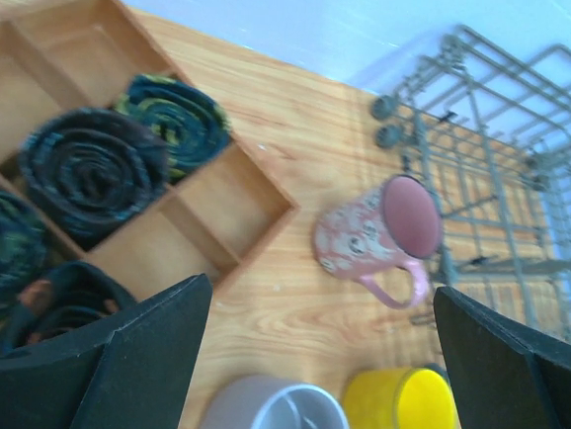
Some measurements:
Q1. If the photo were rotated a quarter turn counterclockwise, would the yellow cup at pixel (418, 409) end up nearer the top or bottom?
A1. top

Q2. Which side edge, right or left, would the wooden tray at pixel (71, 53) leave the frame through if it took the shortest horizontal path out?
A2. left

